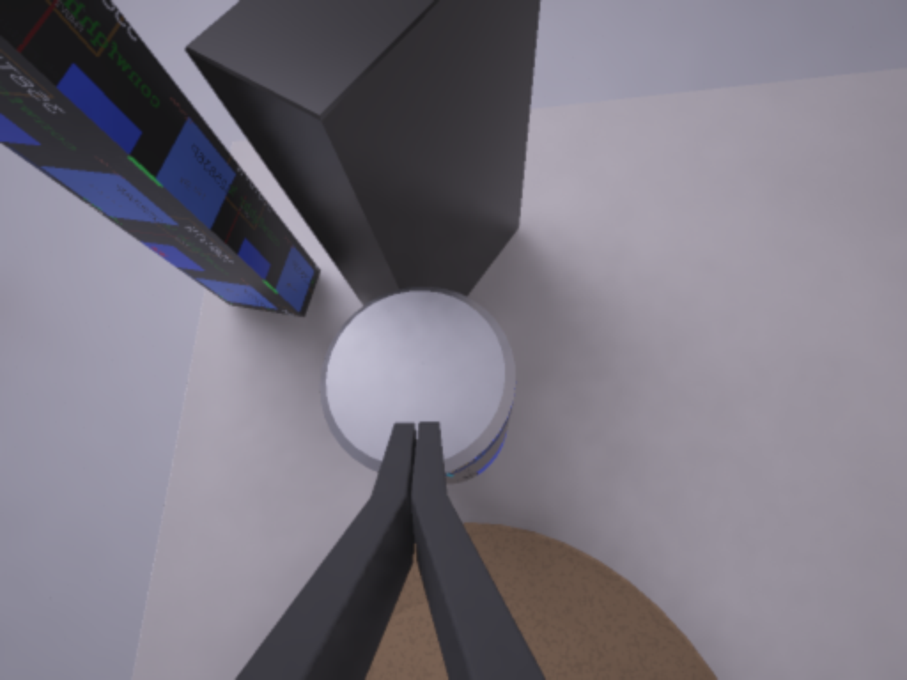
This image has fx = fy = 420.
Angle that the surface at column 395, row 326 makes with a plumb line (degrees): 90
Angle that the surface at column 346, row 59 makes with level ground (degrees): 0
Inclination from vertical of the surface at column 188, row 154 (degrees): 0
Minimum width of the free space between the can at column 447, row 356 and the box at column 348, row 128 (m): 0.011
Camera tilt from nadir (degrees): 21
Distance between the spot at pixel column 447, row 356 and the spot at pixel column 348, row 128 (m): 0.080
